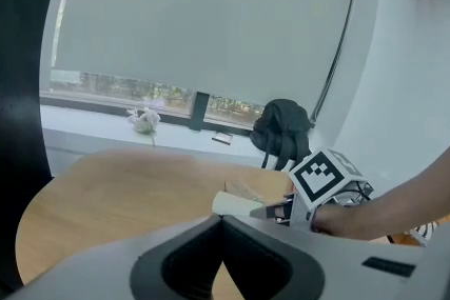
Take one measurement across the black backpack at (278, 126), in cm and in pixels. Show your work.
Real size ≈ 35.5 cm
Edge pixels: (269, 102), (291, 158)
Size in pixels = √((291 − 269)² + (158 − 102)²) = 60 px
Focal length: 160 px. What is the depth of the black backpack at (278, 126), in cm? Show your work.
Distance = focal length × real size / size in pixels = 160 × 35.5 / 60 = 94.7 cm
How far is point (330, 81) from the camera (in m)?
1.024
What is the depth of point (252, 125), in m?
1.130
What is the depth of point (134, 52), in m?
0.650
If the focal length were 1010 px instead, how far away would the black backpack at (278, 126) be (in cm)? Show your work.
Distance = focal length × real size / size in pixels = 1010 × 35.5 / 60 = 597.6 cm
